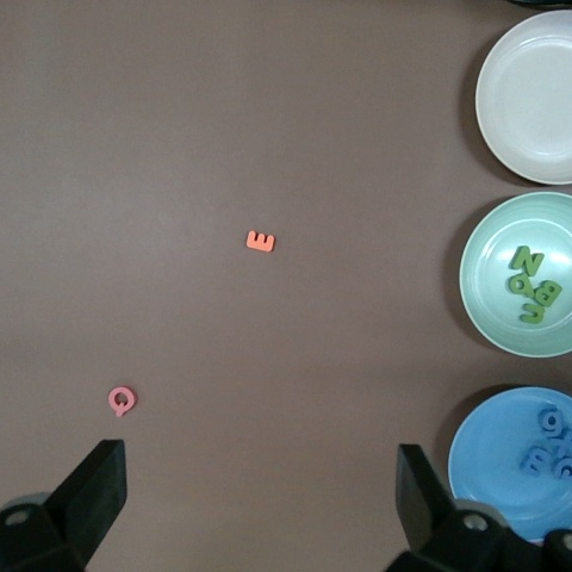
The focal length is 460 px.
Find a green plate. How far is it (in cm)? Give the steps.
Location: (561, 227)
Edge pixels: (542, 192), (542, 356)
Apparent span = 356 - 192 = 164 px
Actual span ≈ 19.8 cm
Depth = focal length * actual span / apparent span = 460 * 19.8 / 164 = 55.5 cm
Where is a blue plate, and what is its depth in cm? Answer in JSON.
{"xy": [529, 455], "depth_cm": 58.0}
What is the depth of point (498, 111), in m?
0.55
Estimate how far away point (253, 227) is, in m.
0.57
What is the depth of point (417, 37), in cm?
55.5
